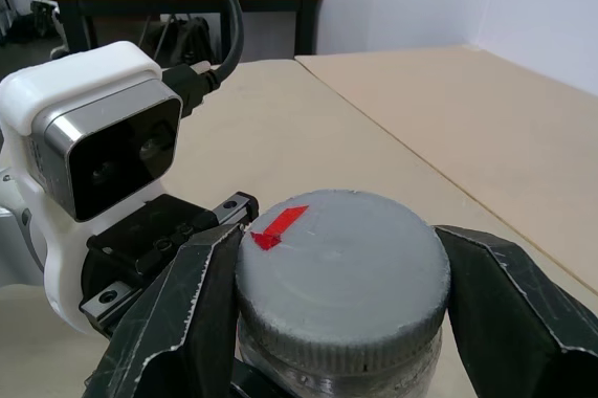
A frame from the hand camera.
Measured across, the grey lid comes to 4.4 centimetres.
